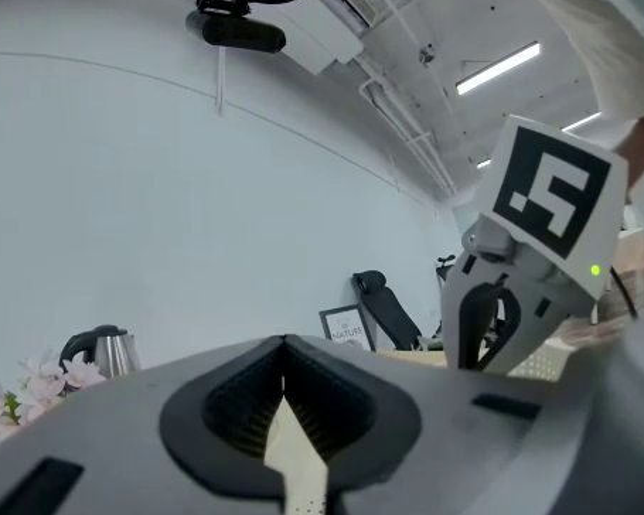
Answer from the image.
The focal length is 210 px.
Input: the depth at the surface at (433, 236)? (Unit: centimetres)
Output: 356.4
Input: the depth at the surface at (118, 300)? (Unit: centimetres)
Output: 47.5
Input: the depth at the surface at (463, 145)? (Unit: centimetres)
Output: 424.3
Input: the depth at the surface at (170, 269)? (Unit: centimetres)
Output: 62.7
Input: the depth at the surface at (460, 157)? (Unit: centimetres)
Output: 451.7
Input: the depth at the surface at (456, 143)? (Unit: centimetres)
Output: 406.4
